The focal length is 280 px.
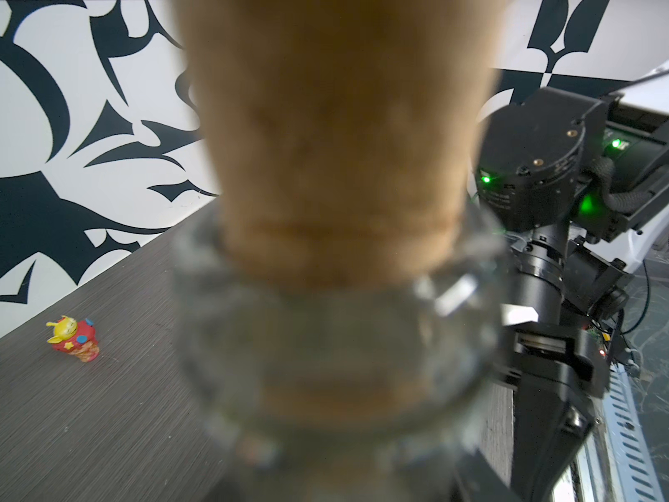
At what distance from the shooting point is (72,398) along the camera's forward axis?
1.276 feet

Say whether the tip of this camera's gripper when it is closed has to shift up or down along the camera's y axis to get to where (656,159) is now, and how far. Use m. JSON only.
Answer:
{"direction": "up", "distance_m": 0.103}

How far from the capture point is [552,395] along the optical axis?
13.5 cm

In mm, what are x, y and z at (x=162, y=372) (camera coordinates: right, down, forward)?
(-234, 156, 409)

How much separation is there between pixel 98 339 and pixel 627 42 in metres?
0.947

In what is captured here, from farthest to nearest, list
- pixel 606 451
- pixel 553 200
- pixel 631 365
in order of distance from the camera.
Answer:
pixel 631 365 → pixel 606 451 → pixel 553 200

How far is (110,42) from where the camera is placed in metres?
0.490

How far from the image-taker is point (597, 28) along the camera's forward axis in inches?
16.70

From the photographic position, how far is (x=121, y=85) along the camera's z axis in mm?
522

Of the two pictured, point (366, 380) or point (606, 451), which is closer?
point (366, 380)

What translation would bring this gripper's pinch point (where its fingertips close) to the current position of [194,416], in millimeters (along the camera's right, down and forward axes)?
(-178, 143, 269)

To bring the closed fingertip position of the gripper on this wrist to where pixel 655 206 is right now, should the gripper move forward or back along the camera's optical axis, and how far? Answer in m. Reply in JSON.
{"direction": "forward", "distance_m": 0.075}

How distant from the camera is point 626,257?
0.301 metres

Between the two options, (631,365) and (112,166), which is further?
(112,166)

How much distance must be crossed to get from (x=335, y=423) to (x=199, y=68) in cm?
8.6

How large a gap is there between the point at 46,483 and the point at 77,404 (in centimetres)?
7.7

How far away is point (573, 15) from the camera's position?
428 mm

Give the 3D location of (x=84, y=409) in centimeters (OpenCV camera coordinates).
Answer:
(-30.7, 18.3, 37.8)

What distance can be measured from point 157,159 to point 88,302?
286 mm

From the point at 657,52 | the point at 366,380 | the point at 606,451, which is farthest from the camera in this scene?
the point at 657,52

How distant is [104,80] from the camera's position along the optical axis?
0.499 meters

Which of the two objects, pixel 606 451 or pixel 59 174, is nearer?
pixel 606 451

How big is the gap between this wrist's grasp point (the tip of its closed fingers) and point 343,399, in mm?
31

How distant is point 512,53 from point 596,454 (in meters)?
0.599

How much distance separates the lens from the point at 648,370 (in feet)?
1.232

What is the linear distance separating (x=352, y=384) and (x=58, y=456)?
452 mm

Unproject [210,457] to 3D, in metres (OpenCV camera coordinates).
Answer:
(-0.137, 0.217, 0.334)
